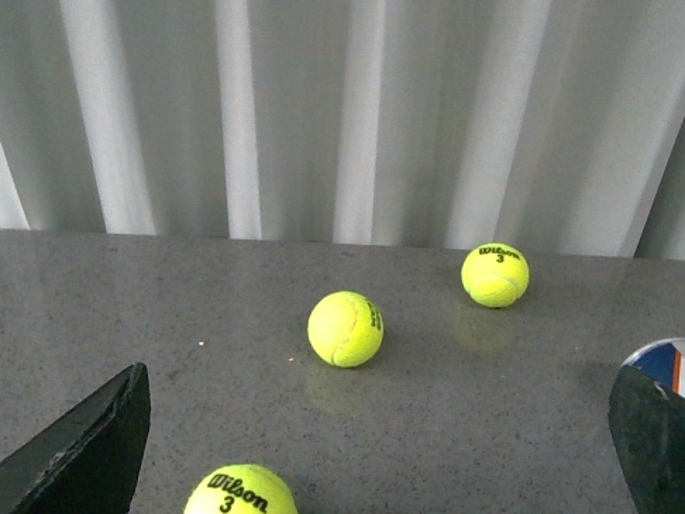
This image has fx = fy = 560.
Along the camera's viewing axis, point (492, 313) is 60.4 centimetres out.
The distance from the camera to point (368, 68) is 59.3 centimetres.
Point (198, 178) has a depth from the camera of 69.4 centimetres.
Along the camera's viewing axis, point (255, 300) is 58.9 centimetres out.
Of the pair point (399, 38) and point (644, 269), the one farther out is point (644, 269).
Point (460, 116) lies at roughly 64.9 centimetres from the camera.
